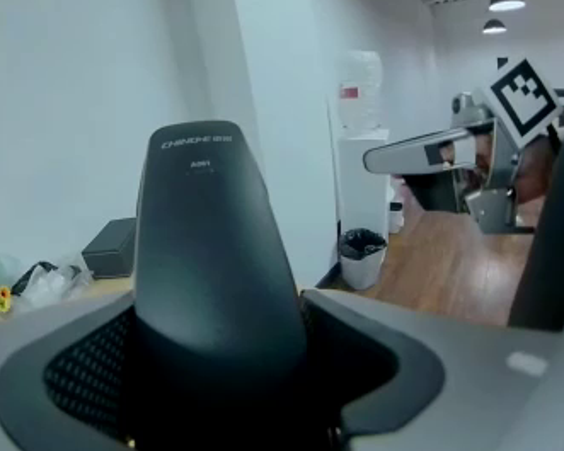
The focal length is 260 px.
Depth estimate for the handset at pixel <208, 251>, please. Tell me briefly.
The handset at pixel <208, 251> has a depth from the camera of 3.9 in.
How far apart are point <266, 234> and point <234, 179> in real space, point to point? Tell me briefly.
The segment joining point <266, 234> and point <234, 179> has a length of 1.1 in.
What is the depth separation between point <266, 234> and point <339, 266>, the farther of the two? Tell me briefly.
In this image, point <339, 266> is behind point <266, 234> by roughly 60.0 in.
Depth order question: does point <234, 179> come after point <201, 24> going away from the camera?
no
Point <208, 266> is how far from the camera? Tell me briefly.
The depth of point <208, 266> is 3.9 in.
Please tell me the depth of point <181, 359> as seen from the camera. Tell me briefly.
The depth of point <181, 359> is 3.3 in.
I need to know: is point <246, 283> over 6 in from the camera?
no
